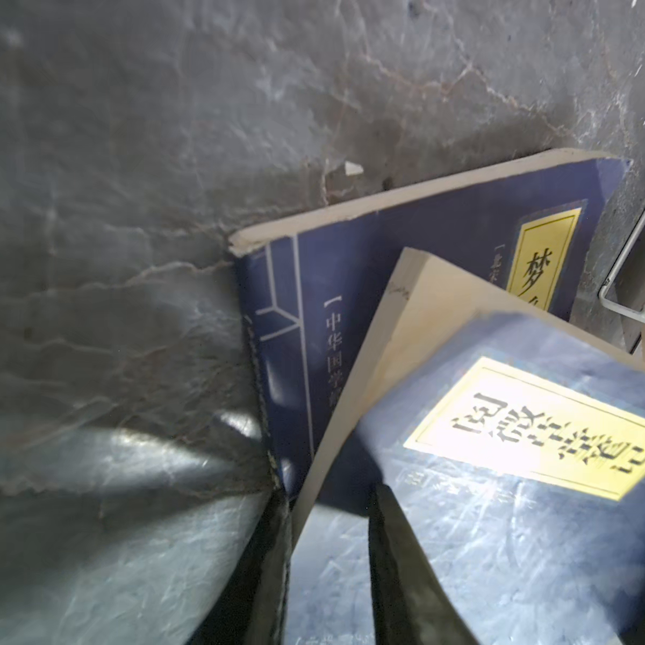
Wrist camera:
Which way should the end effector shift to line up with the yellow label @ column 514, row 424, left or right?
=> right
vertical gripper-frame offset to the navy book @ column 507, row 220? No need to be exact.
=> up: 6 centimetres
What advance is still needed to bring the fingertips level with the dark-covered book @ column 575, row 480? No need to be exact.
=> 2 centimetres
Looking at the gripper, is the navy book @ column 507, row 220 off to its left or its right?
=> right
tcp to the navy book @ column 507, row 220 along the approach axis, how far
No need to be exact.
=> 4 centimetres
Is the dark-covered book @ column 575, row 480 on the gripper's right or left side?
=> right
